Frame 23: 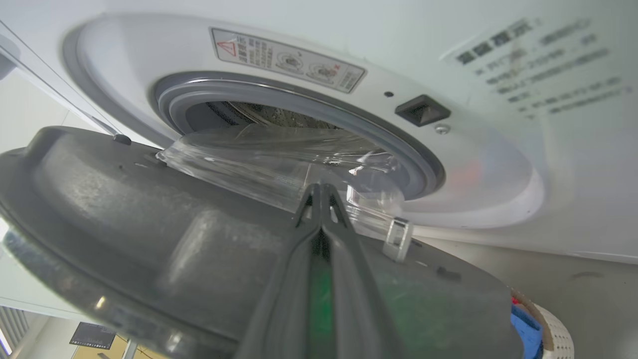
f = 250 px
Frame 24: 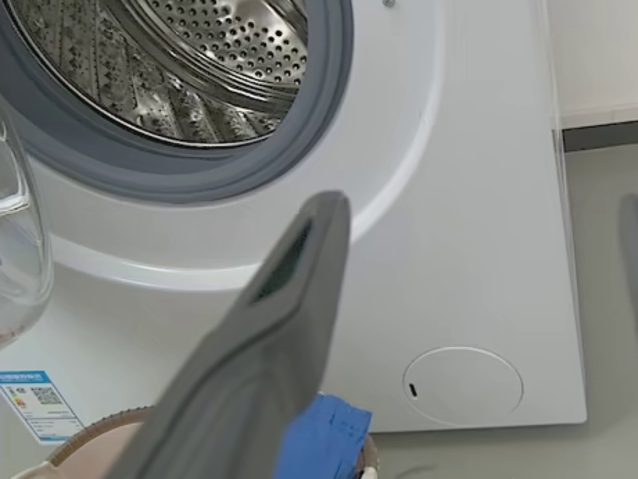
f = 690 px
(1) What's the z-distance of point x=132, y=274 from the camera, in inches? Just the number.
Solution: 26.7
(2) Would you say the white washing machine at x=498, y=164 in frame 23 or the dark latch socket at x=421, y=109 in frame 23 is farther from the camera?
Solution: white washing machine
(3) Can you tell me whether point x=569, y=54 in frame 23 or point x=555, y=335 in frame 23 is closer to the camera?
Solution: point x=569, y=54 in frame 23
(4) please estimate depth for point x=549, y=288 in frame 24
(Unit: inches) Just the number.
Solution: 22.1
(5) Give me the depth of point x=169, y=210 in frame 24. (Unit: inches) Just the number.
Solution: 25.1
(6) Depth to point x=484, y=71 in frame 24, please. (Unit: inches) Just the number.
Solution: 18.2
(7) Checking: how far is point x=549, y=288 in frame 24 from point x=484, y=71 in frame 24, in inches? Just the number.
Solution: 8.0
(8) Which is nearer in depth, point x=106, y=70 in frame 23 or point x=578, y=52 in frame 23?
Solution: point x=578, y=52 in frame 23
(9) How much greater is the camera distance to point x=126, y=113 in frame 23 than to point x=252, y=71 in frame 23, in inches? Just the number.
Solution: 6.0
